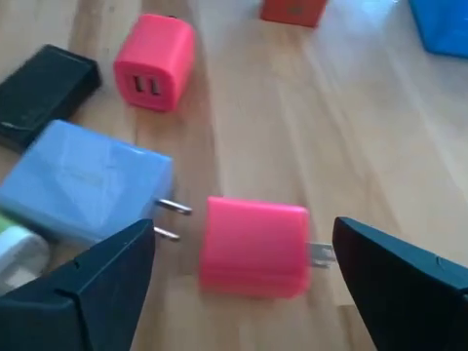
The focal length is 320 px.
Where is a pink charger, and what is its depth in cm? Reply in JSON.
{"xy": [254, 245], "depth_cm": 11.8}
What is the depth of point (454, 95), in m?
0.217
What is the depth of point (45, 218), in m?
0.121
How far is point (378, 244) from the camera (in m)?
0.082
